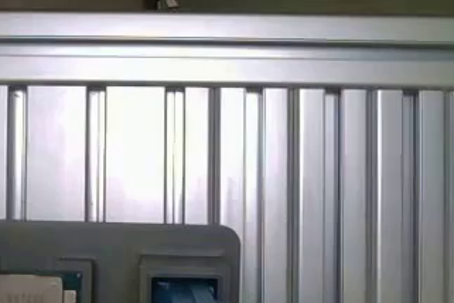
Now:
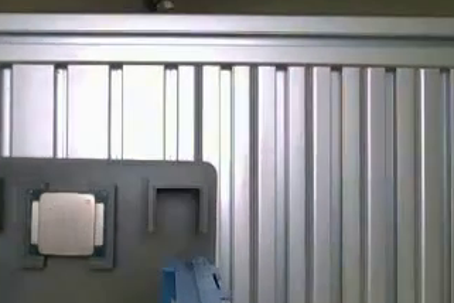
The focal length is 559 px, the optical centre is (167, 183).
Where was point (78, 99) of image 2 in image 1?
[42, 134]
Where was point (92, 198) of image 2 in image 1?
[59, 284]
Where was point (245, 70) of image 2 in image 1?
[281, 93]
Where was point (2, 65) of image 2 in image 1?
out of view
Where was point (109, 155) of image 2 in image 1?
[87, 211]
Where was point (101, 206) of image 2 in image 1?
[71, 294]
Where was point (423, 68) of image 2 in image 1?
out of view
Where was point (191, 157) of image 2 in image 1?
[203, 219]
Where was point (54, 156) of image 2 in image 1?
[8, 213]
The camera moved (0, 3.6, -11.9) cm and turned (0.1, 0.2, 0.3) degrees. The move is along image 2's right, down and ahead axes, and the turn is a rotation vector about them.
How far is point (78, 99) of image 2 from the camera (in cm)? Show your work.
Same point in image 1: (42, 134)
Lens distortion: small
Without the rotation = (42, 134) rotated by (-0.1, -0.2, -0.3) degrees = (40, 136)
Disparity in x = 40 − 78 = -38 px
Pixels from centre = 40 − 167 = -127 px
Depth = (focal length × move right − pixels from centre × move ahead) ÷ disparity = (559 × 0 − (-127) × (-11.9)) ÷ (-38) = (0 − 1511.3) ÷ (-38) = -1511.3 ÷ (-38) = 39.8 cm
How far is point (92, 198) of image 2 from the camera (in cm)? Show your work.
Same point in image 1: (59, 284)
Lens distortion: small
Without the rotation = (59, 284) rotated by (-0.1, -0.2, -0.3) degrees = (57, 286)
Disparity in y = 286 − 198 = 88 px
Pixels from centre = 286 − 183 = 103 px
Depth = (focal length × move down − pixels from centre × move ahead) ÷ disparity = (559 × 3.6 − 103 × (-11.9)) ÷ 88 = (2012.4 − (-1225.7)) ÷ 88 = 3238.1 ÷ 88 = 36.8 cm
